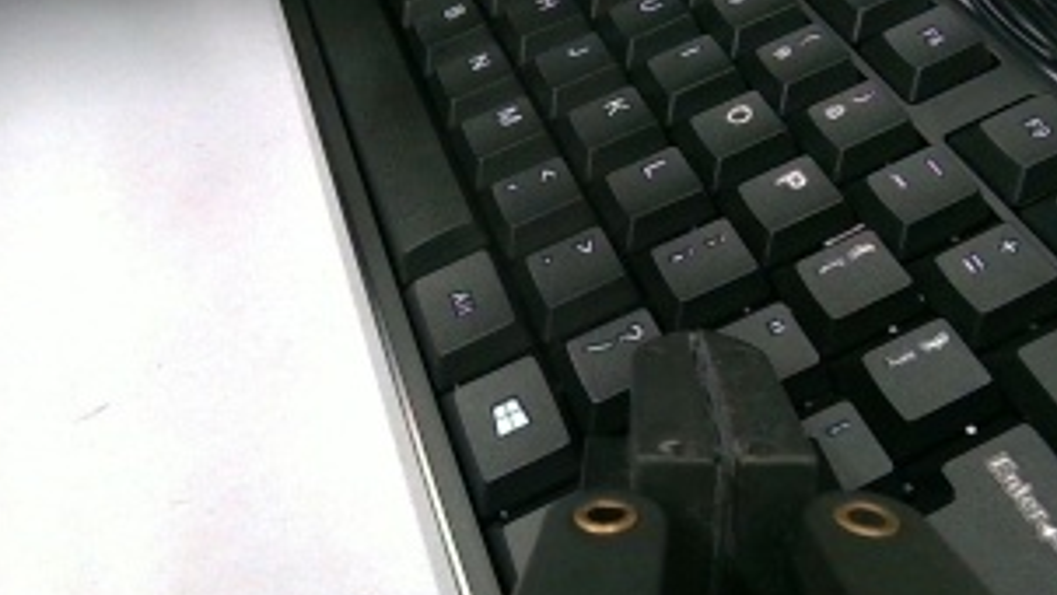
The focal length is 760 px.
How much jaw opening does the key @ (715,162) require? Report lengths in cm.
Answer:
1.7 centimeters
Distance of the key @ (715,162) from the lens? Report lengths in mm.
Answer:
135 millimeters
